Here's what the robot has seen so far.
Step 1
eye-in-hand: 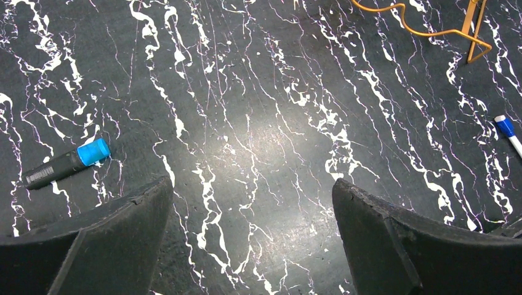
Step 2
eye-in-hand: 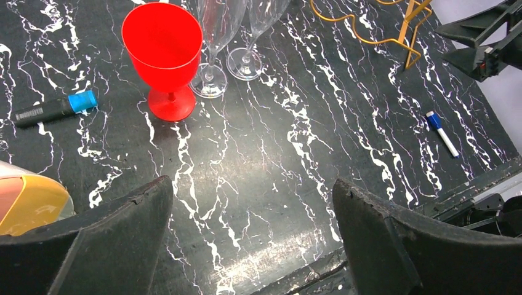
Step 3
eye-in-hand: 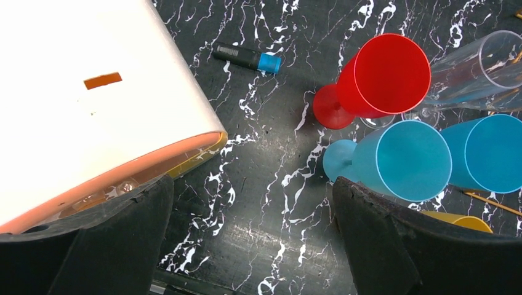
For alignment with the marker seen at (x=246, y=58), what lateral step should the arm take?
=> left: 0.5 inches
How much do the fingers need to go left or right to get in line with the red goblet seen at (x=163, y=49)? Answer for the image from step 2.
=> left: 4.6 inches
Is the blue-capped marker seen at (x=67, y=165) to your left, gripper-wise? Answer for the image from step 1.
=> yes
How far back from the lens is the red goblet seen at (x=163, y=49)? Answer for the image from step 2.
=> 13.5 inches
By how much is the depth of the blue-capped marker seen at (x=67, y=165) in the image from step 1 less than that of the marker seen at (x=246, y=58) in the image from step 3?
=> 2.9 inches
